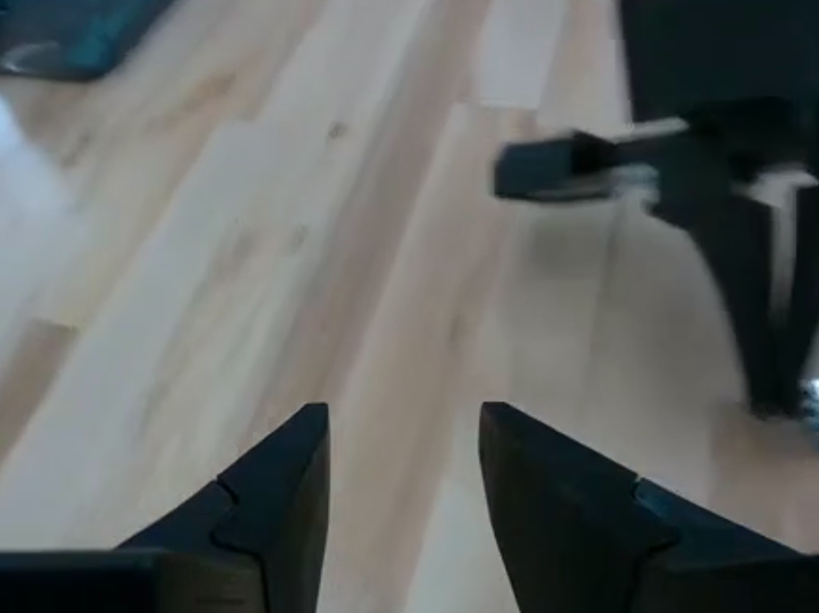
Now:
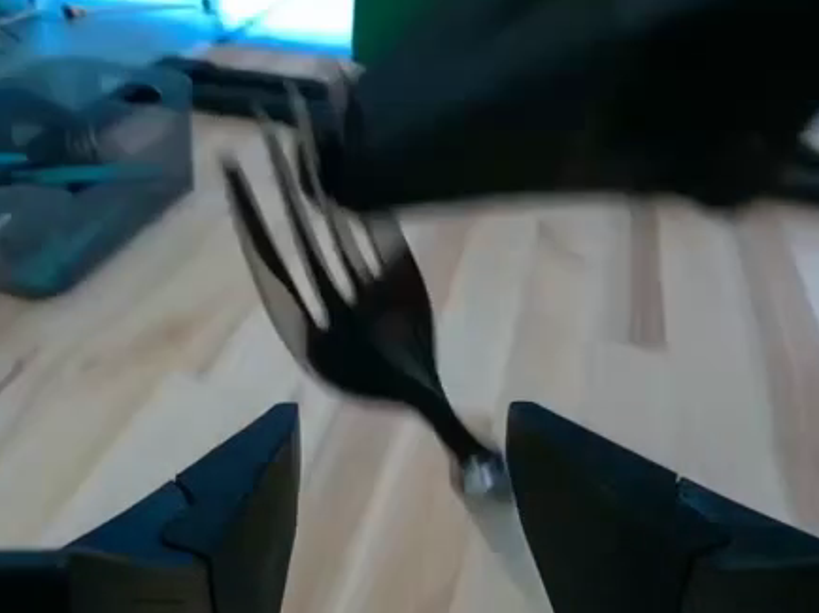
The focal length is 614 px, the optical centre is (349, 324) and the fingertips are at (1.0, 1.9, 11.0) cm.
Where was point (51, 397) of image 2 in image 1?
[121, 156]
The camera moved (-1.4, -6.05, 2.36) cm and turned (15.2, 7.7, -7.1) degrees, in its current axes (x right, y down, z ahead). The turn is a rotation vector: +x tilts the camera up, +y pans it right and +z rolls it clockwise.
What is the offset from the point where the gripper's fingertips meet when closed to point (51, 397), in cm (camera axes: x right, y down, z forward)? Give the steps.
Match in image 1: (121, 156)
Lens distortion: small
With the camera's turn undone = (121, 156) rotated by (-15.2, -7.7, 7.1) degrees = (47, 286)
Parallax in y = 286 - 397 = -111 px
Pixels from centre = 286 - 324 = -38 px
Depth = (focal length * move down - pixels from centre * move ahead) / parallax = (614 * (-6.05) - (-38) * 2.36) / (-111) = (-3714.7 - (-89.68)) / (-111) = -3625.02 / (-111) = 32.7 cm
Right of the camera = (x - centre x) * depth / focal length = (51 - 349) * 32.7 / 614 = -15.9 cm
Down from the camera = (y - centre y) * depth / focal length = (397 - 324) * 32.7 / 614 = 3.9 cm
From the fingertips = (right, down, depth) - fingertips = (-15.9, 3.9, 32.7) - (1.0, 1.9, 11.0) = (-16.9, 2.0, 21.7) cm
Is that point where the fingertips would close? no
